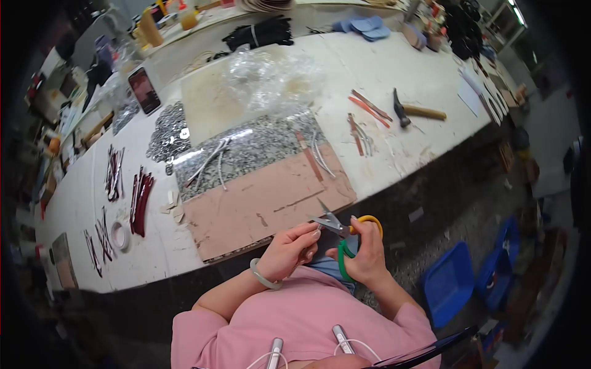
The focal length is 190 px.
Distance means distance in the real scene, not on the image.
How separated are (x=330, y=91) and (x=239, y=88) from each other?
0.252m

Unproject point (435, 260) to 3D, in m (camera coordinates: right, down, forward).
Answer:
(1.086, 0.595, 1.102)

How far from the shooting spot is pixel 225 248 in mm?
375

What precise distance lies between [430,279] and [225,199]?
131.6cm

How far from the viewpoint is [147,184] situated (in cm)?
41.7

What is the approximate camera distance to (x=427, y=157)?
469 millimetres

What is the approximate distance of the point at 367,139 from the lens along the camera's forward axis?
1.545 ft

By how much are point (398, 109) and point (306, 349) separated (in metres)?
0.608

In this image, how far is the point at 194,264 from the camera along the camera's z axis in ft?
1.244

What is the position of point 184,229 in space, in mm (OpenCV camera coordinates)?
(-279, 113, 405)

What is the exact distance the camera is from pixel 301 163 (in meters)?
0.425

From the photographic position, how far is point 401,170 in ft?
1.503

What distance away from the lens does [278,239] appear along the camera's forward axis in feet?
0.976

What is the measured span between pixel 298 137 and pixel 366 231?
0.257m

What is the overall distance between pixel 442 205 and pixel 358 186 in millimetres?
1217

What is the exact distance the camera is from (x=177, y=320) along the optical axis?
0.735 feet

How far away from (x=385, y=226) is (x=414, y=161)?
0.759 m

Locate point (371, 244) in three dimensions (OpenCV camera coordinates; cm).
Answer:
(13.0, 10.5, 30.1)
